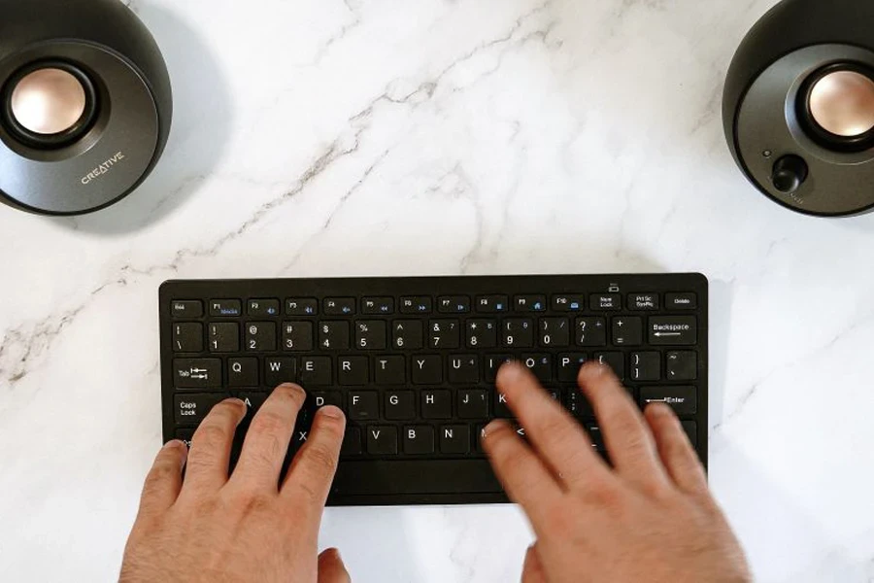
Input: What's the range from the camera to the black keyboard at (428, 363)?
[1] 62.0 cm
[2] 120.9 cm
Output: [1]
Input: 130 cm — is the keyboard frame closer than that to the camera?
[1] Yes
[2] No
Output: [1]
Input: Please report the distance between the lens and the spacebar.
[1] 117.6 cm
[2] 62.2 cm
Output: [2]
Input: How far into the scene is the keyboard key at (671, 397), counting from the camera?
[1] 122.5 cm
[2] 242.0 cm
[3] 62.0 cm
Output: [3]
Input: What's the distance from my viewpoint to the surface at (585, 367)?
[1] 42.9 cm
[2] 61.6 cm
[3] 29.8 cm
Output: [2]
